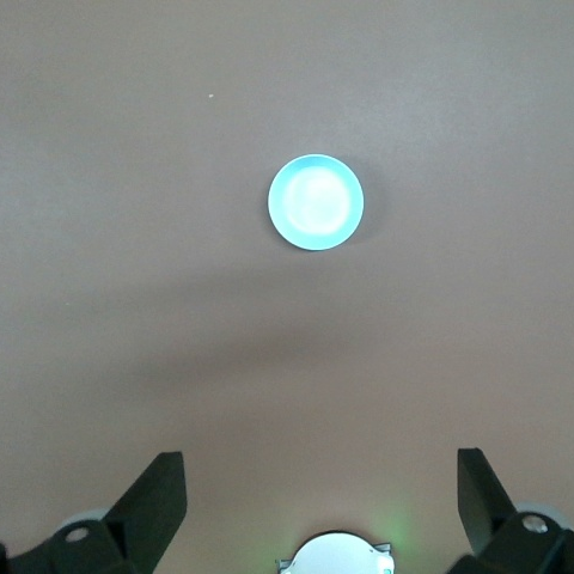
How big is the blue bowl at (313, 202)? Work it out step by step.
Physical size: about 12.3 cm
Opposite edges: (315, 154), (315, 250)
Apparent size = 250 - 154 = 96 px
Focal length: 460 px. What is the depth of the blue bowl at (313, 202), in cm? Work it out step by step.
Distance = focal length * physical size / apparent size = 460 * 12.3 / 96 = 58.9 cm
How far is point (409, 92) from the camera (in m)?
0.601
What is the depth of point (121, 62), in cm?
57.8
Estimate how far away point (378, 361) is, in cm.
68.4
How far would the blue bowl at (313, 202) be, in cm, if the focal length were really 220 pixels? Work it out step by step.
Distance = focal length * physical size / apparent size = 220 * 12.3 / 96 = 28.2 cm
